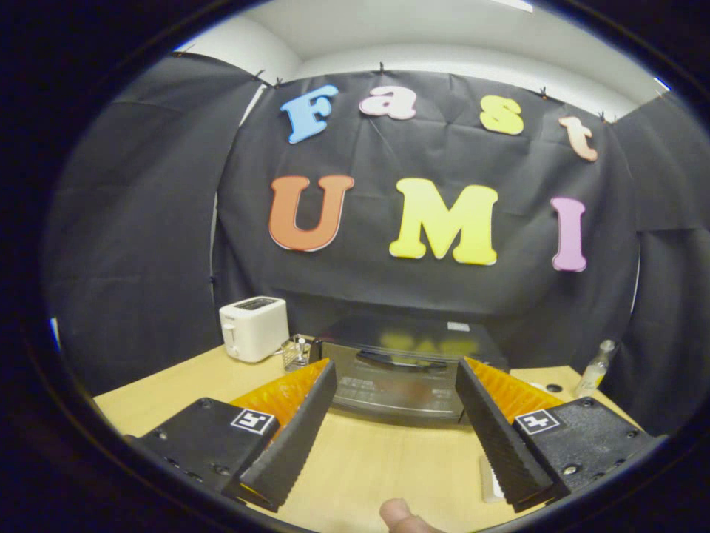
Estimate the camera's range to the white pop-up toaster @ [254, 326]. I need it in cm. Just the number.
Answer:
57.8
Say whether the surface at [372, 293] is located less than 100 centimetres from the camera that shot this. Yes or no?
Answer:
yes
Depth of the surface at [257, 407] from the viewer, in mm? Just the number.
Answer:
86
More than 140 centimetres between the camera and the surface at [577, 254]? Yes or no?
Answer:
no
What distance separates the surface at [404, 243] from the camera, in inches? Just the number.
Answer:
30.2
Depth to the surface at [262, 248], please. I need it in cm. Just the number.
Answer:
88.9
